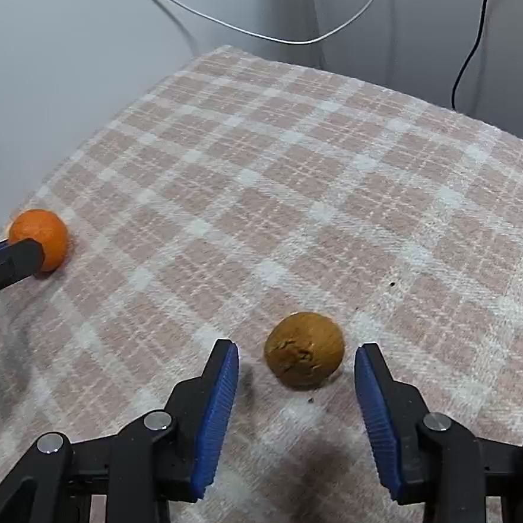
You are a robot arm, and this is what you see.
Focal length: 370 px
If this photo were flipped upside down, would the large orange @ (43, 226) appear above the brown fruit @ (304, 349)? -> no
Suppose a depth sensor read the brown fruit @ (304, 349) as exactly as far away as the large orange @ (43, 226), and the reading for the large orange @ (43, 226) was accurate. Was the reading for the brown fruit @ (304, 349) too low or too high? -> too high
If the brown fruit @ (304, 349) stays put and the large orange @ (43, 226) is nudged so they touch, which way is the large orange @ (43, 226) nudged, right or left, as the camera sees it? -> right
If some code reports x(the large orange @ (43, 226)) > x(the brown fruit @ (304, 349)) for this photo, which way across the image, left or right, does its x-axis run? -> left
